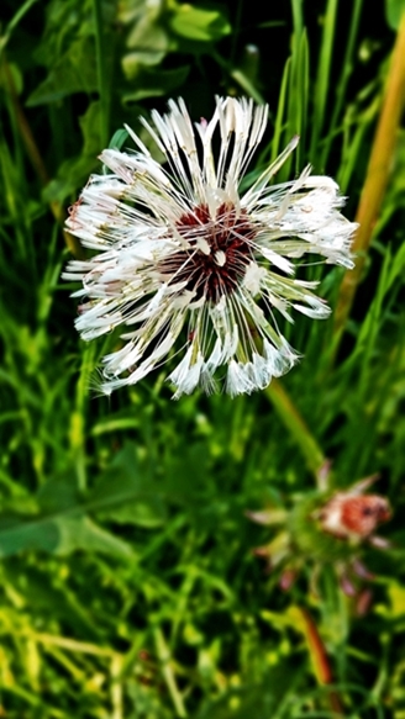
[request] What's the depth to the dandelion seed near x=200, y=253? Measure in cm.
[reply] 19 cm
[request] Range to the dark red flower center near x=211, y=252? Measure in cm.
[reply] 18 cm
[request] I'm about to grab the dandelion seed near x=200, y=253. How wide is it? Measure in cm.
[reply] 4 cm
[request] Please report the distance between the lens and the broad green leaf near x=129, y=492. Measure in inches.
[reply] 12 in
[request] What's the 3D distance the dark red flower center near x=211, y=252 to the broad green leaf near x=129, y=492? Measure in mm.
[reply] 122 mm
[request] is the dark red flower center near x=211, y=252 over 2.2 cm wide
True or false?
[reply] False
